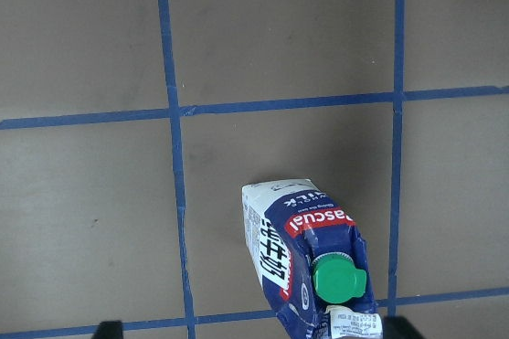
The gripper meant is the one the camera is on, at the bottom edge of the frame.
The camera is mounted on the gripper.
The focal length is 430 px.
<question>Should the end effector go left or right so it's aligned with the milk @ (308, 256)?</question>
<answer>Right</answer>
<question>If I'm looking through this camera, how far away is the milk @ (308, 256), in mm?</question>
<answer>286 mm</answer>
